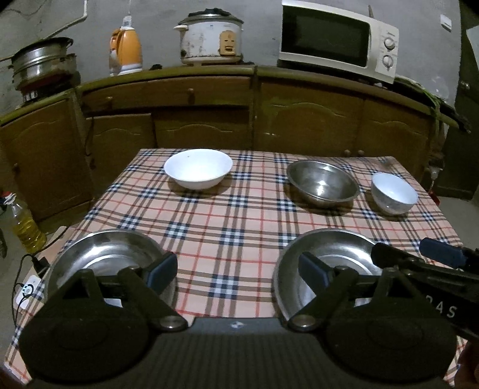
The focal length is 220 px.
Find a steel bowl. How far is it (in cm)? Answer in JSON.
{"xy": [321, 182], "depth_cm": 51.0}
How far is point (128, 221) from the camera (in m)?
0.40
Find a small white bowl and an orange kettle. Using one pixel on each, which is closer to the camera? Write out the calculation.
Small white bowl: at (197, 169), depth ≈ 52.5 cm
Orange kettle: at (125, 48), depth ≈ 68.2 cm
Compare the depths: 52.5 < 68.2
Closer to the camera: small white bowl
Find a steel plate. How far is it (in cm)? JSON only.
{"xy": [338, 247], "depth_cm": 35.6}
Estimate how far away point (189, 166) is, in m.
0.52
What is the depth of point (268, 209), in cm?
44.5
